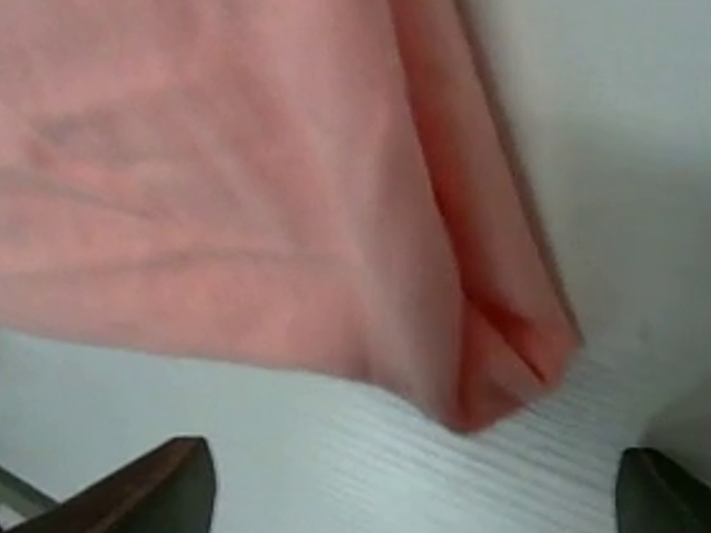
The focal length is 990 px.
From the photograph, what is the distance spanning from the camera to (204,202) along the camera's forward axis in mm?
153

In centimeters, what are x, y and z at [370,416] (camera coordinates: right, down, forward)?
(0.3, 2.9, 19.1)

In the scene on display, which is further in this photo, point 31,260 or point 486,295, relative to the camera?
point 31,260

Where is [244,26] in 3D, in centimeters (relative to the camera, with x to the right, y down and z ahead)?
(-1.3, -2.9, 12.3)

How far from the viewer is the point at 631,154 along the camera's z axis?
0.12 m

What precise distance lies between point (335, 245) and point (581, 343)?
3.8 cm

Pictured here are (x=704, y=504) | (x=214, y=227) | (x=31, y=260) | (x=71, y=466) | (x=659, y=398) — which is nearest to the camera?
(x=704, y=504)

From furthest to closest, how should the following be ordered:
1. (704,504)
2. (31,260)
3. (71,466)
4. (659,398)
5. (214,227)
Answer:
1. (71,466)
2. (31,260)
3. (214,227)
4. (659,398)
5. (704,504)

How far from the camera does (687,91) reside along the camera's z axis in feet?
0.35

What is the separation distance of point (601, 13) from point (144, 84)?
0.06 metres

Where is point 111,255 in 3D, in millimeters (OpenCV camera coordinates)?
(-43, -2, 180)

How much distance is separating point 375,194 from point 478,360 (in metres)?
0.03

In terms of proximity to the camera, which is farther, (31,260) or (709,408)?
(31,260)

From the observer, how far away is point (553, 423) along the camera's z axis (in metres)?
0.15

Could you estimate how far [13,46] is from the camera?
0.15m

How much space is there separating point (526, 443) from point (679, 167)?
65mm

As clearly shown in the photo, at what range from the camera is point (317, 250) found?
5.85 inches

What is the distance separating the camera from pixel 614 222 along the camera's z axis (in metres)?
0.12

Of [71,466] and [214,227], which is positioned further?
[71,466]

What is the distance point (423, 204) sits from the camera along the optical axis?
126mm

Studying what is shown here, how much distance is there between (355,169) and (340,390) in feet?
0.26

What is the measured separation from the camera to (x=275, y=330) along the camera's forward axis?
0.558ft

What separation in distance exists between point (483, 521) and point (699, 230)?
0.292 ft
